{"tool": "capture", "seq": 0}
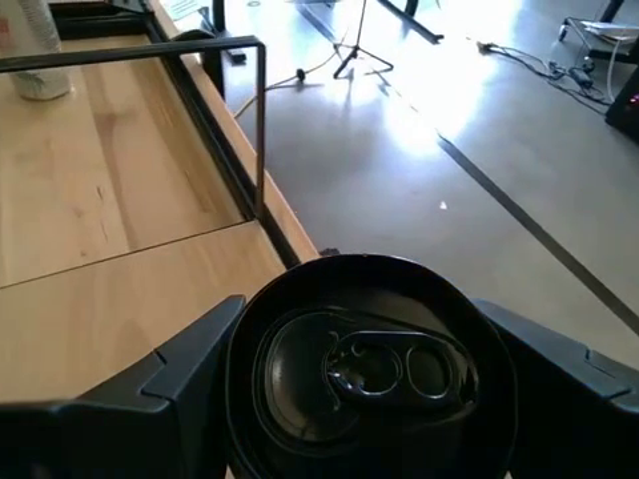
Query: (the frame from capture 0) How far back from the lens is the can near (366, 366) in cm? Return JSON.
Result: {"result_cm": 8.3}
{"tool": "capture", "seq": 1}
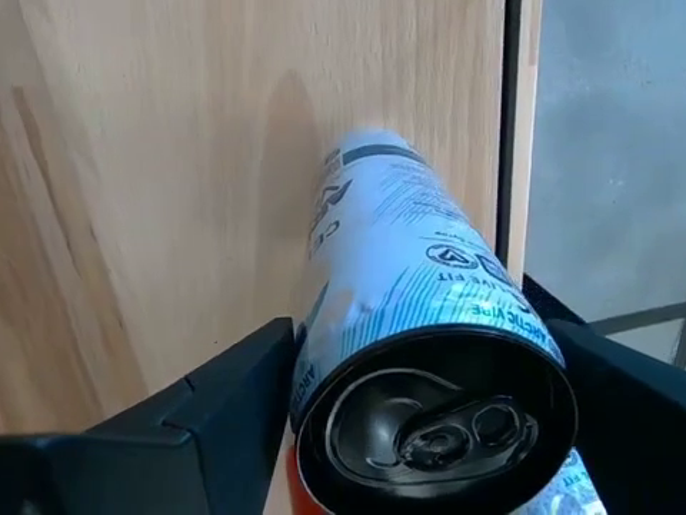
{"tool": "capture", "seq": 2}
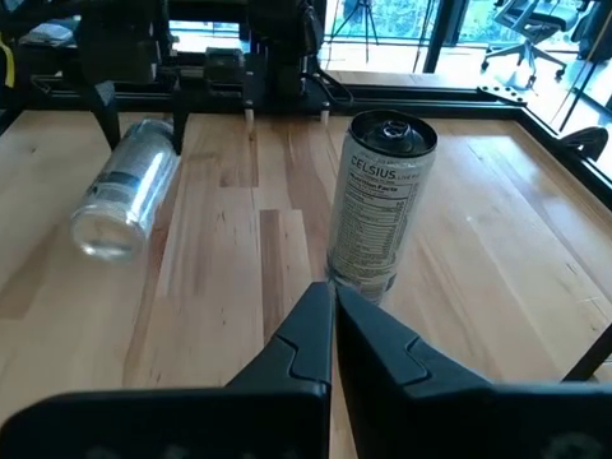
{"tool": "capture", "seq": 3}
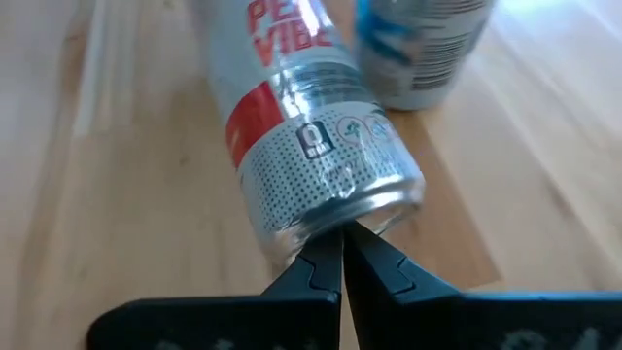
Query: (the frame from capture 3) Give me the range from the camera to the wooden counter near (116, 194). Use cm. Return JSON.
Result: {"result_cm": 14.7}
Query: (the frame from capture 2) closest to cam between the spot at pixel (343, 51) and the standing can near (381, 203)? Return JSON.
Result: {"result": "standing can near (381, 203)"}
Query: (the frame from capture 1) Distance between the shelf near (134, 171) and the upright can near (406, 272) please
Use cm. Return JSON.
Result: {"result_cm": 16.1}
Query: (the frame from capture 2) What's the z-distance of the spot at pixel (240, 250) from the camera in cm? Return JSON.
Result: {"result_cm": 38.7}
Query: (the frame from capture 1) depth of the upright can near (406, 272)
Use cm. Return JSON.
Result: {"result_cm": 9.0}
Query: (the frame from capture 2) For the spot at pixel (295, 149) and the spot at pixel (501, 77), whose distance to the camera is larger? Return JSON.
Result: {"result": "spot at pixel (501, 77)"}
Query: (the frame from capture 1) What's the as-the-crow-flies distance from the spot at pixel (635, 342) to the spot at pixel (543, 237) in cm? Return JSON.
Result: {"result_cm": 65.8}
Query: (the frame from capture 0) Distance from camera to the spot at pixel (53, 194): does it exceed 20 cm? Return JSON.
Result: {"result": true}
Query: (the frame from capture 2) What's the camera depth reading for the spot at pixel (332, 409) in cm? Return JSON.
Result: {"result_cm": 27.9}
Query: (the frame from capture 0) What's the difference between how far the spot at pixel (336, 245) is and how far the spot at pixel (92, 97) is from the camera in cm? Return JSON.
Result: {"result_cm": 108.2}
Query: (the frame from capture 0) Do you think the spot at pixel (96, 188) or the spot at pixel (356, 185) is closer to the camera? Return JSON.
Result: {"result": "spot at pixel (96, 188)"}
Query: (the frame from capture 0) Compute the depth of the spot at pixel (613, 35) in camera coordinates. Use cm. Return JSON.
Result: {"result_cm": 287.0}
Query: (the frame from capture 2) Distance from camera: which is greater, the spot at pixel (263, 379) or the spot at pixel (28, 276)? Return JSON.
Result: {"result": "spot at pixel (28, 276)"}
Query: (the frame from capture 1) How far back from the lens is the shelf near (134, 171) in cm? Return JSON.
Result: {"result_cm": 20.8}
